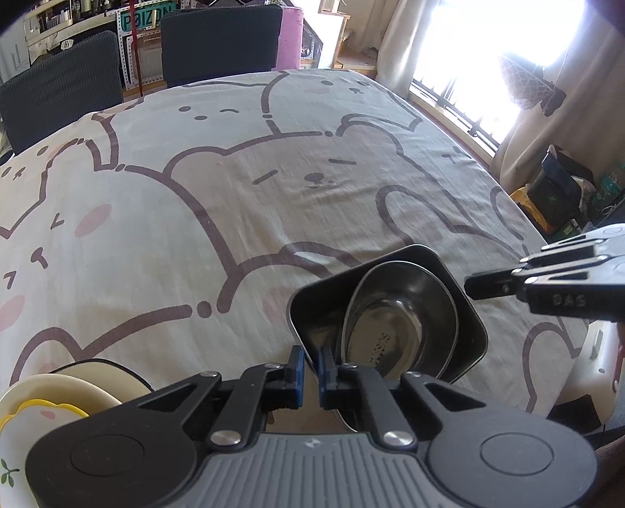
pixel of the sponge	No sponge in this image.
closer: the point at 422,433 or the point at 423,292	The point at 422,433.
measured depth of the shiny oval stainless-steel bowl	21.5 centimetres.
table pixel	273,195
